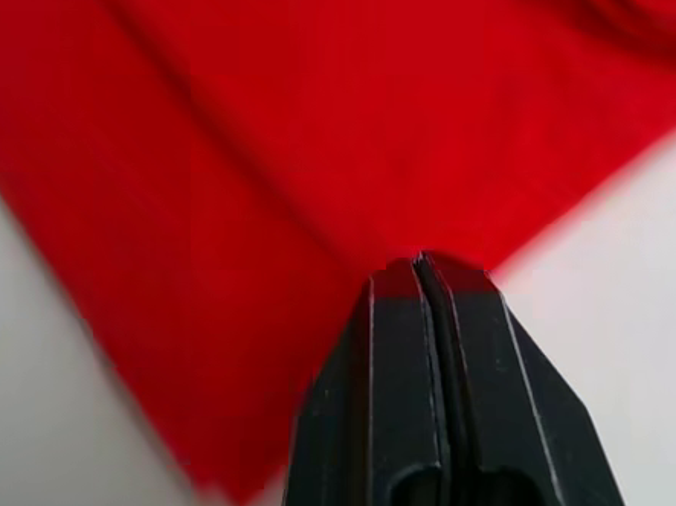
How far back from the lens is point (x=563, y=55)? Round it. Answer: Close to 6in.
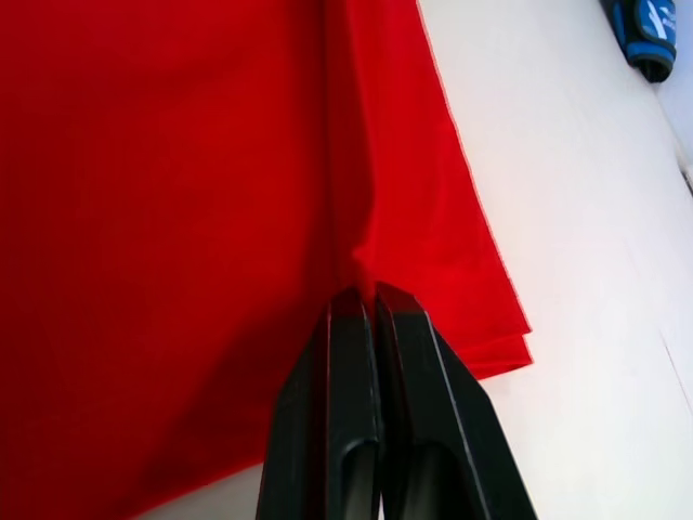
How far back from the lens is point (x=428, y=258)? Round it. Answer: Close to 5in.
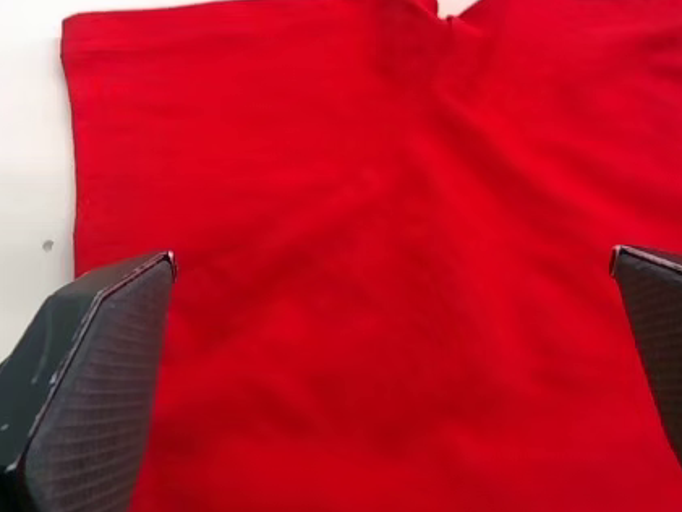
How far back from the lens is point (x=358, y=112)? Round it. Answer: Close to 8in.
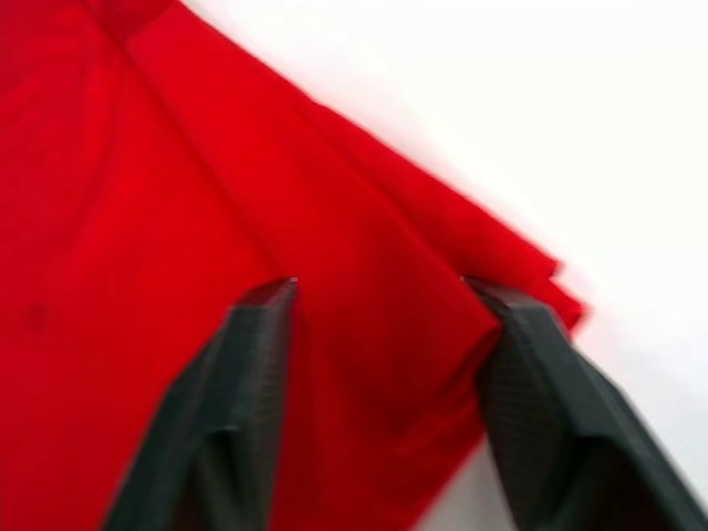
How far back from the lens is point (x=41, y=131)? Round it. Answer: Close to 6in.
